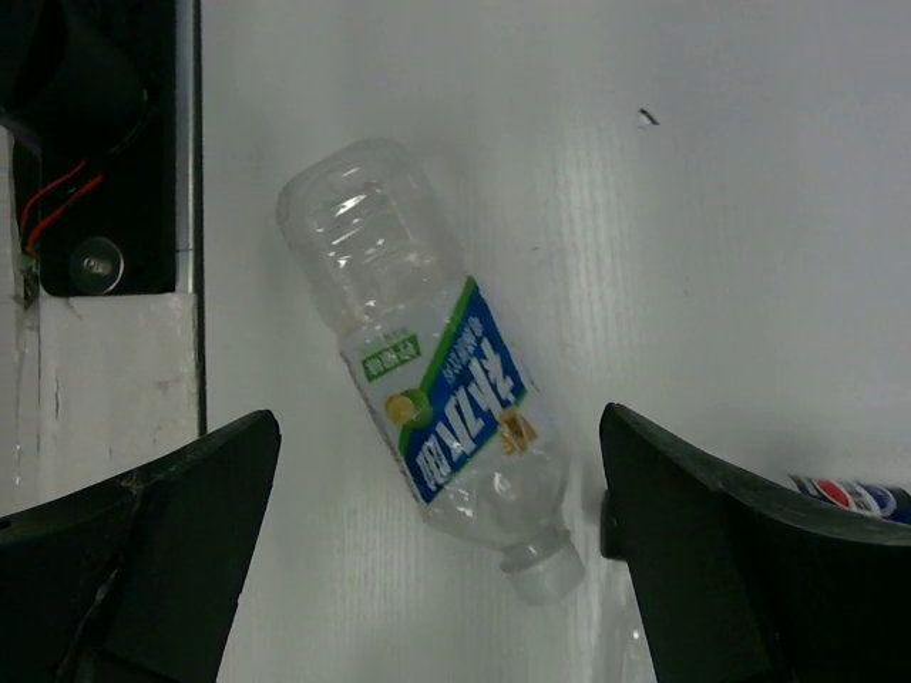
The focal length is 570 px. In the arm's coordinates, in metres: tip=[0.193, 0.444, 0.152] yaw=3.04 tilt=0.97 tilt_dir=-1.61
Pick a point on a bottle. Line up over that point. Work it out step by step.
Bottle: pixel (460, 413)
Where the gripper would land: (459, 412)
Gap right in the image ≈ 0.001 m
Gap up in the image ≈ 0.000 m
Image right, in the arm's axes = (cos(yaw), sin(yaw)) = (cos(3.04), sin(3.04)) = (-0.995, 0.101)
Image up, in the arm's axes = (-sin(yaw), cos(yaw)) = (-0.101, -0.995)
Move = gap right * image right + gap up * image up = 0.001 * (-0.995, 0.101) + 0.000 * (-0.101, -0.995) = (-0.001, 0.000) m
Goal = tip + move = (0.193, 0.444) + (-0.001, 0.000) = (0.192, 0.444) m
Distance to move = sqrt((-0.001)^2 + 0.000^2) = 0.001 m
Already lined up (within 0.02 m)? 0.001 < 0.02, so yes
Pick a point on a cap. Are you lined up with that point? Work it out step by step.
Cap: pixel (545, 582)
Where the gripper would land: (459, 412)
Gap right in the image ≈ 0.032 m
Gap up in the image ≈ -0.069 m
Image right, in the arm's axes = (cos(yaw), sin(yaw)) = (cos(3.04), sin(3.04)) = (-0.995, 0.101)
Image up, in the arm's axes = (-sin(yaw), cos(yaw)) = (-0.101, -0.995)
Move = gap right * image right + gap up * image up = 0.032 * (-0.995, 0.101) + (-0.069) * (-0.101, -0.995) = (-0.025, 0.072) m
Goal = tip + move = (0.193, 0.444) + (-0.025, 0.072) = (0.168, 0.516) m
Distance to move = sqrt((-0.025)^2 + 0.072^2) = 0.076 m
Lined up (within 0.02 m)? 0.076 >= 0.02, so no
